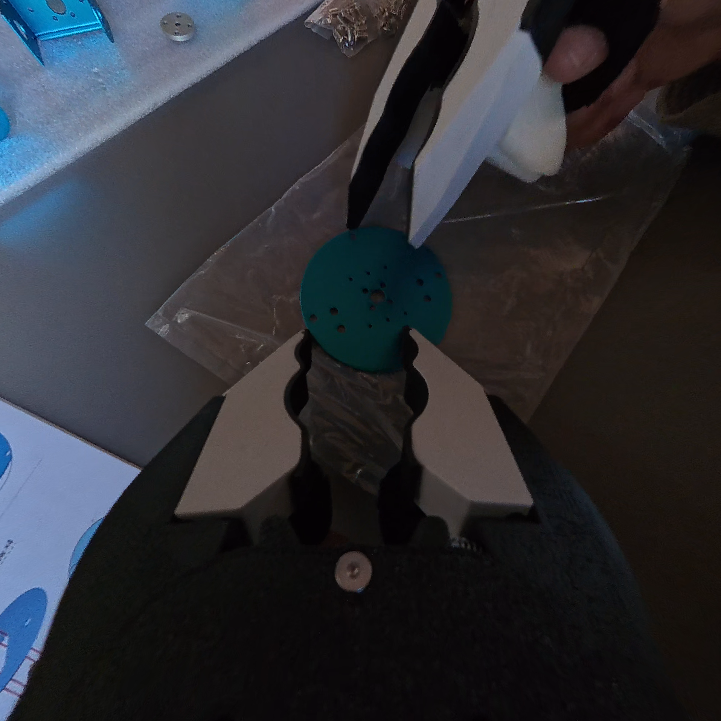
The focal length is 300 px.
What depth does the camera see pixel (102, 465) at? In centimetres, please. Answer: 13.5 centimetres.
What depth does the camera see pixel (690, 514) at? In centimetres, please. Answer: 14.5 centimetres.
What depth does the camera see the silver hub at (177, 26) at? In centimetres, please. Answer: 18.8 centimetres.
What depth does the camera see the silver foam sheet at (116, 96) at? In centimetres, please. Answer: 17.8 centimetres.
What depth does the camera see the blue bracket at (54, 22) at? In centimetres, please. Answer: 17.9 centimetres.
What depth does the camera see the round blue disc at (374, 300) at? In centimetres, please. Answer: 15.8 centimetres.
